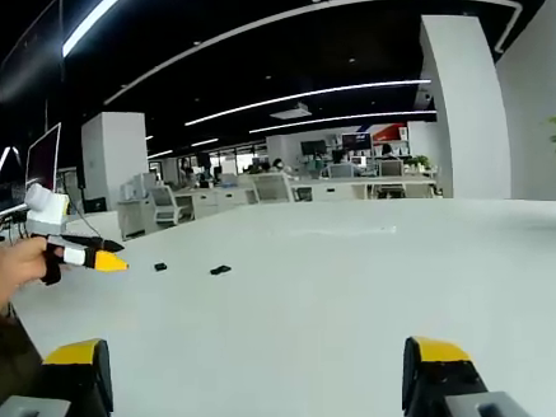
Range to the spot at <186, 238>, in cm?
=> Approx. 69.1 cm.
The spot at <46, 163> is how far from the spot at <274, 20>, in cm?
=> Approx. 295.7 cm.
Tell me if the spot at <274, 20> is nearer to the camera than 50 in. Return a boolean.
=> False
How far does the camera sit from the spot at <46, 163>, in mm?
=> Approx. 620 mm.
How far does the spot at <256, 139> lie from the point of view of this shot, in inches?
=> Approx. 188.4 in.
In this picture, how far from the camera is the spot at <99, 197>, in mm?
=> Approx. 3810 mm.
